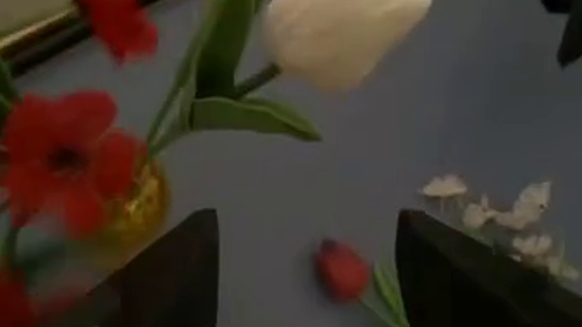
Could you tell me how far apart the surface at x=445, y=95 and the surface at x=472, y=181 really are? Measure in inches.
3.5 in or so.

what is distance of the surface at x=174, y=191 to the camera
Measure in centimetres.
That's 43.4 cm.

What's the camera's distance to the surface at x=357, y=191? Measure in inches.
About 18.7 in.

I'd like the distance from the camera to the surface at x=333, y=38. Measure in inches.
I'd say 5.8 in.

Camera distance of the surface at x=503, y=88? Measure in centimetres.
56.3 cm, roughly.

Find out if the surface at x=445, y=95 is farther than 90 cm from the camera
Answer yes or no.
No

